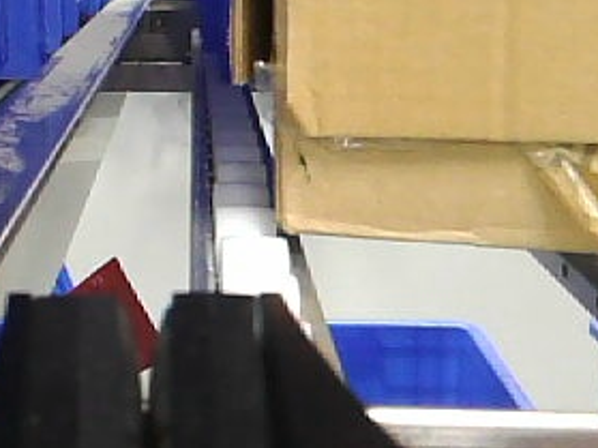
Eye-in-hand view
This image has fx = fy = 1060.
- Is the camera closer to the spot at (9, 178) than to the spot at (320, 421)?
1) Yes
2) No
- 2
- What's the distance from my viewpoint to the spot at (283, 221)?
1) 114 mm
2) 63 mm
3) 367 mm
4) 204 mm
- 3
- The spot at (491, 88) — depth?
1) 341 mm
2) 183 mm
- 1
- Q: distance between the spot at (536, 142) and the spot at (339, 133)?
1) 34 mm
2) 61 mm
3) 19 mm
- 2
- How long would a straight line from the spot at (283, 221) to the spot at (491, 88) be?
1) 336 mm
2) 81 mm
3) 165 mm
4) 683 mm
- 2
- What's the depth to the spot at (1, 181)?
1) 213 mm
2) 354 mm
3) 129 mm
4) 586 mm
- 2
- Can you tell how far the spot at (536, 142) is from the camera?
1) 239 mm
2) 350 mm
- 2
